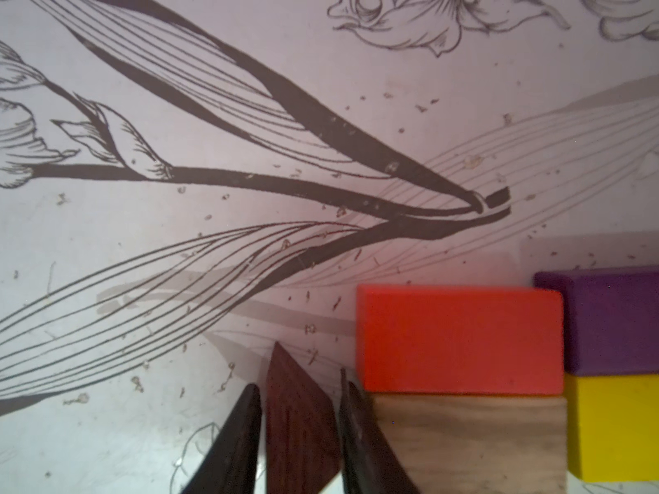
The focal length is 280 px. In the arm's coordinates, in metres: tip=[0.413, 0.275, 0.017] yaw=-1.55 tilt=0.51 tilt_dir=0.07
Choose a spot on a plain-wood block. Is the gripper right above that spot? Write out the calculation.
Plain-wood block: at (469, 445)
Spot straight below the gripper: (300, 400)
Offset right in the picture ≈ 0.052 m
Offset up in the picture ≈ -0.008 m
Picture right, in the arm's axes = (cos(yaw), sin(yaw)) = (cos(-1.55), sin(-1.55)) = (0.021, -1.000)
Picture up, in the arm's axes = (-sin(yaw), cos(yaw)) = (1.000, 0.021)
Move = offset right * picture right + offset up * picture up = 0.052 * (0.021, -1.000) + (-0.008) * (1.000, 0.021) = (-0.007, -0.052) m
Target = tip + move = (0.413, 0.275) + (-0.007, -0.052) = (0.406, 0.223) m
Distance to move = sqrt((-0.007)^2 + (-0.052)^2) = 0.052 m
Lined up (within 0.02 m)? 0.052 >= 0.02, so no
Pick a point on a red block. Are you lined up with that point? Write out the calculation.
Red block: at (450, 340)
Spot straight below the gripper: (300, 400)
Offset right in the picture ≈ 0.045 m
Offset up in the picture ≈ 0.022 m
Picture right, in the arm's axes = (cos(yaw), sin(yaw)) = (cos(-1.55), sin(-1.55)) = (0.021, -1.000)
Picture up, in the arm's axes = (-sin(yaw), cos(yaw)) = (1.000, 0.021)
Move = offset right * picture right + offset up * picture up = 0.045 * (0.021, -1.000) + 0.022 * (1.000, 0.021) = (0.023, -0.045) m
Target = tip + move = (0.413, 0.275) + (0.023, -0.045) = (0.436, 0.230) m
Distance to move = sqrt(0.023^2 + (-0.045)^2) = 0.051 m
Lined up (within 0.02 m)? 0.051 >= 0.02, so no
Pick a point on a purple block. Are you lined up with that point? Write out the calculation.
Purple block: at (623, 343)
Spot straight below the gripper: (300, 400)
Offset right in the picture ≈ 0.098 m
Offset up in the picture ≈ 0.021 m
Picture right, in the arm's axes = (cos(yaw), sin(yaw)) = (cos(-1.55), sin(-1.55)) = (0.021, -1.000)
Picture up, in the arm's axes = (-sin(yaw), cos(yaw)) = (1.000, 0.021)
Move = offset right * picture right + offset up * picture up = 0.098 * (0.021, -1.000) + 0.021 * (1.000, 0.021) = (0.023, -0.098) m
Target = tip + move = (0.413, 0.275) + (0.023, -0.098) = (0.436, 0.177) m
Distance to move = sqrt(0.023^2 + (-0.098)^2) = 0.101 m
Lined up (within 0.02 m)? 0.101 >= 0.02, so no
